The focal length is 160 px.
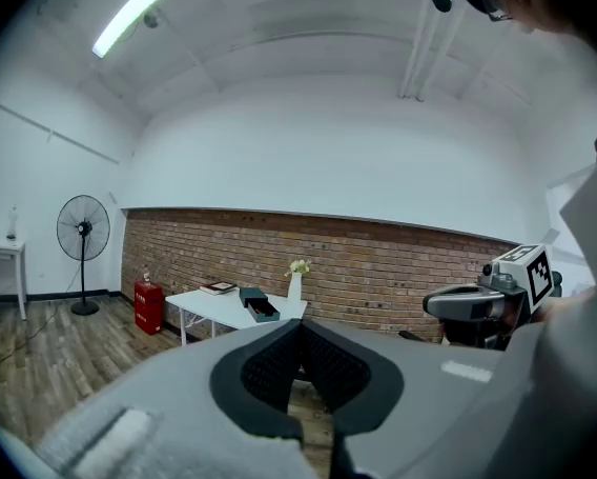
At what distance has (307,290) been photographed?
1229 mm

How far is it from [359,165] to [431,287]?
3.786ft

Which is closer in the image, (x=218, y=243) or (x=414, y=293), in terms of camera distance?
(x=414, y=293)

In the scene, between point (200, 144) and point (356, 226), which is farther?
point (200, 144)

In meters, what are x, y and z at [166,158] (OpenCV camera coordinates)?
(-1.635, -1.019, 1.515)

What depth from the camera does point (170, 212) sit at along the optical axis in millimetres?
1579

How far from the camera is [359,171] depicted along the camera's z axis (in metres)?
1.125

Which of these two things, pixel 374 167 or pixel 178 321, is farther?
pixel 178 321

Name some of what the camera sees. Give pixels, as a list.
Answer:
- strip light (128, 16)

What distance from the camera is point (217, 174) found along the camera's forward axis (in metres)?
1.333

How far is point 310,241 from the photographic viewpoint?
50.01 inches

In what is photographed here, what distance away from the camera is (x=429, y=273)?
107.8 centimetres

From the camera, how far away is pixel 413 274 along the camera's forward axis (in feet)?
3.615

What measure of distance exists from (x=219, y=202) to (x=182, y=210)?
2.172 ft

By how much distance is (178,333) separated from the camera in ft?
4.547

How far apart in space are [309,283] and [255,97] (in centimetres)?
199.6

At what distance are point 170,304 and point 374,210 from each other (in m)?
2.258

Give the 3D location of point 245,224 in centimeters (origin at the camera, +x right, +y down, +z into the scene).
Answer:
(-47.7, -13.4, 138.4)
